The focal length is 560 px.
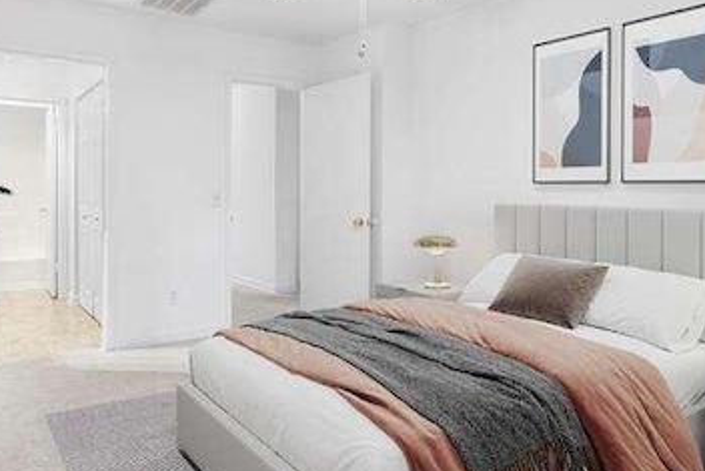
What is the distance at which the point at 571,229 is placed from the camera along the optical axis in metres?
3.81

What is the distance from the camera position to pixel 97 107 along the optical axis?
4608 millimetres

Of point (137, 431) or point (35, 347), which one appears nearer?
point (137, 431)

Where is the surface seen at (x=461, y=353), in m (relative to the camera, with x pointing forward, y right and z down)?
(2.42, 0.41, 0.46)

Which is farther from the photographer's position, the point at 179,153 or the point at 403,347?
the point at 179,153

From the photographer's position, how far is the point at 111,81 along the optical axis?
4.02 metres

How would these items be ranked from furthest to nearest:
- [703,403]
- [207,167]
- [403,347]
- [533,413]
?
[207,167] > [703,403] > [403,347] > [533,413]

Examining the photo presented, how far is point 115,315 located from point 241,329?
1862 millimetres

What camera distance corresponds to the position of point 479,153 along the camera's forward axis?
14.5ft

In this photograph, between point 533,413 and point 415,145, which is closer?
point 533,413

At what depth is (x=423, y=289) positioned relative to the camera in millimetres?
4201

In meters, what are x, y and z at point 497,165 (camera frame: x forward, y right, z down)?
(4.31, 1.00, -0.52)

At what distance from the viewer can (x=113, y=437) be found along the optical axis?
2820 millimetres

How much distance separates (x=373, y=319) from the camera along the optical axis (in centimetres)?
291

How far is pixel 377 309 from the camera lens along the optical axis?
10.3 ft

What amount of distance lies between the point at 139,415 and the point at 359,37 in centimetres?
357

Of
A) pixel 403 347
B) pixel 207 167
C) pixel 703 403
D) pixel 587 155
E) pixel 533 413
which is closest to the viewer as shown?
pixel 533 413

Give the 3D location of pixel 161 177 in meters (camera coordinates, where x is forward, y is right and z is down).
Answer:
(4.36, -1.57, -0.47)

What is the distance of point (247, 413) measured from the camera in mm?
2212

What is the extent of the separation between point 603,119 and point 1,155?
6.46 metres

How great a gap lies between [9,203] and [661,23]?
6.72m

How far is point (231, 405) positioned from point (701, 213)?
8.58 ft

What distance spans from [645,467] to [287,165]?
501 centimetres
